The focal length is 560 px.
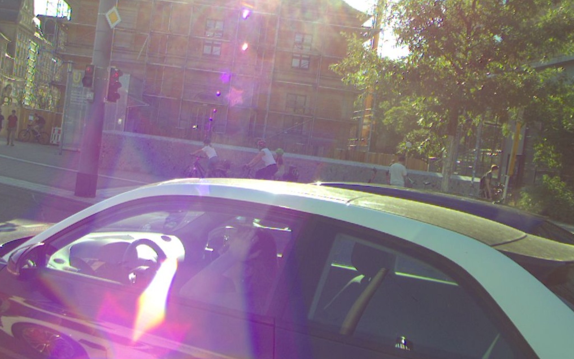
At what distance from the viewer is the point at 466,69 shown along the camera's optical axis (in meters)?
9.40

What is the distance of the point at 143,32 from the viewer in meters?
35.5

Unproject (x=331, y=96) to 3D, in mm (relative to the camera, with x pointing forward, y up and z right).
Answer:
(38854, 5455, 2935)

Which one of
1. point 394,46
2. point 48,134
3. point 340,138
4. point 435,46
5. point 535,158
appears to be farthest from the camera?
point 340,138

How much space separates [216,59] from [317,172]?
61.4 feet

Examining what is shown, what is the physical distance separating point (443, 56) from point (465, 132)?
1.94m

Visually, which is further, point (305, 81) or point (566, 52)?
point (305, 81)

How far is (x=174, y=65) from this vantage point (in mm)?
35309

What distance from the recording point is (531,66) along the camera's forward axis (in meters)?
10.7

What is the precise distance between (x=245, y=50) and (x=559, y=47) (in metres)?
29.6

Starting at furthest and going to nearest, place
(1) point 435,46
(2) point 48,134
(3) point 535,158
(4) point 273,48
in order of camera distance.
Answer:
(4) point 273,48 > (3) point 535,158 > (2) point 48,134 > (1) point 435,46

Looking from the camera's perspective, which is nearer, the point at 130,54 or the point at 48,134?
the point at 48,134

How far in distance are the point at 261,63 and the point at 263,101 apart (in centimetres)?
249

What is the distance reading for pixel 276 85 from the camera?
1504 inches

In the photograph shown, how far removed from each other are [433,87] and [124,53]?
30.2m

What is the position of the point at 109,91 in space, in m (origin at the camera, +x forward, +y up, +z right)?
(13.00, 2.05, -4.30)

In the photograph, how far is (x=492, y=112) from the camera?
999 centimetres

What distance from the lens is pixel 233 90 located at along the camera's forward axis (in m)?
36.1

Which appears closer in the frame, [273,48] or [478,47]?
[478,47]

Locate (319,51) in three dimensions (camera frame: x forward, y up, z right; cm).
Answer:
(3851, 840, 211)

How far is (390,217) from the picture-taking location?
189 cm

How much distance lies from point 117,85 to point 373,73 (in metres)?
5.99

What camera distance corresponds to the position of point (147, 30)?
121 feet
